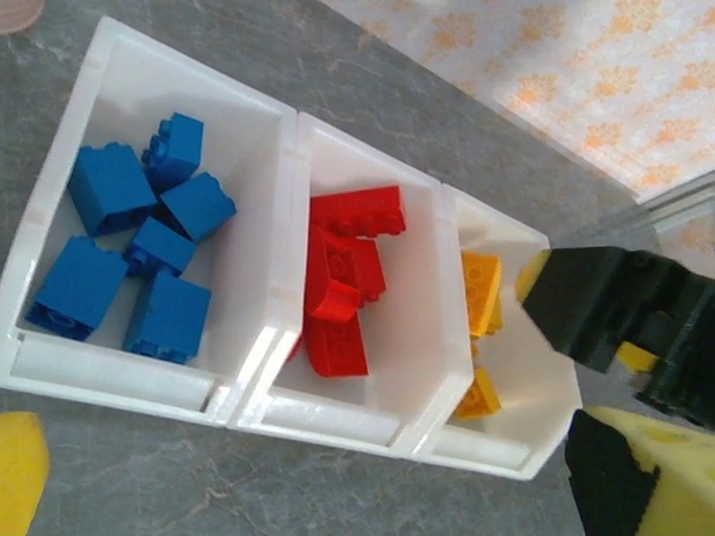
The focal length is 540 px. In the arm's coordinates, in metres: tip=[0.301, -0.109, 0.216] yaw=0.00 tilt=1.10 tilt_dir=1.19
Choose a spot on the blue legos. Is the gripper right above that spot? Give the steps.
Blue legos: at (133, 259)
Where the gripper would land: (47, 504)
Offset right in the picture ≈ 0.013 m
Offset up in the picture ≈ 0.117 m
Picture right, in the arm's axes = (cos(yaw), sin(yaw)) = (cos(0.00), sin(0.00)) = (1.000, 0.000)
Picture up, in the arm's axes = (-sin(yaw), cos(yaw)) = (0.000, 1.000)
Move = offset right · picture right + offset up · picture up = 0.013 · (1.000, 0.000) + 0.117 · (0.000, 1.000) = (0.013, 0.117) m
New position = tip + move = (0.301, -0.109) + (0.013, 0.117) = (0.314, 0.008) m
Distance to move = √(0.013² + 0.117²) = 0.118 m
Lined up (within 0.02 m)? 0.118 ≥ 0.02, so no
